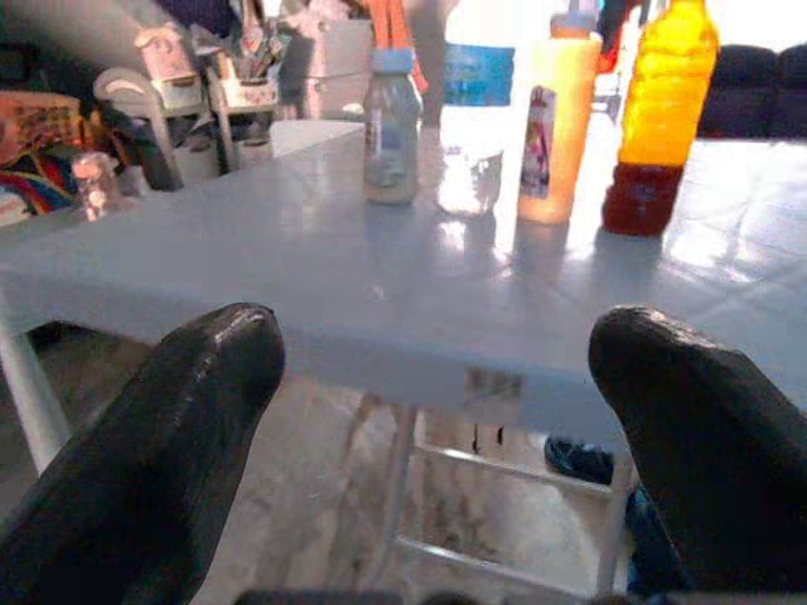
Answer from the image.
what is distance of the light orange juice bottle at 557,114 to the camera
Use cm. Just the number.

40.0

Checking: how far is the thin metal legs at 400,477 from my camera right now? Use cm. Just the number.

85.9

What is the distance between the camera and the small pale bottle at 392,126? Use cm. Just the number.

45.3

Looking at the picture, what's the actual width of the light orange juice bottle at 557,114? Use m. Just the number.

0.048

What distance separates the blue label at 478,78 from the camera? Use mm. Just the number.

406

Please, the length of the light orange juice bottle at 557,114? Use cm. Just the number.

14.9

